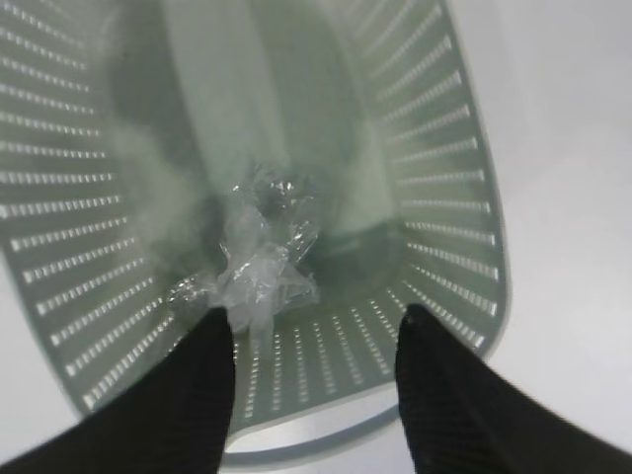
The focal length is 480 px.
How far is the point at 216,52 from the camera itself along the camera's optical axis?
0.243 metres

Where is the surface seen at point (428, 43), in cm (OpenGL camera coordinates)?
(4.3, 6.8, -19.0)

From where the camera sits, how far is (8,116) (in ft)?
0.575

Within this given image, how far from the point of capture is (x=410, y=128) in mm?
221

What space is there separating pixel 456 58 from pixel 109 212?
6.37 inches

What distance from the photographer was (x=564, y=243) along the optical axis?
25.6 centimetres

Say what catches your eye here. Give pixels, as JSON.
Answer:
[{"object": "crumpled clear plastic sheet", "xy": [259, 259]}]

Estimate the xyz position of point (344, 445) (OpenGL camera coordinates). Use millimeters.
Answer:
(9, -78, -167)

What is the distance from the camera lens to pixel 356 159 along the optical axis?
0.819 ft

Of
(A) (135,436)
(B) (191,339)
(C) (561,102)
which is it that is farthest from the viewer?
(C) (561,102)

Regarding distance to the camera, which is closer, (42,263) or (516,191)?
(42,263)

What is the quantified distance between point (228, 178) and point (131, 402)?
0.176m

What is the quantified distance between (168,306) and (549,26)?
0.782ft

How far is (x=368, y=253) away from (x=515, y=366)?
0.326ft

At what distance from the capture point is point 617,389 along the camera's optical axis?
0.262 metres

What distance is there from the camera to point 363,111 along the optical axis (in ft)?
0.815

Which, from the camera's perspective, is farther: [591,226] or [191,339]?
[591,226]

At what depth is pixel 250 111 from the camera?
0.804 ft
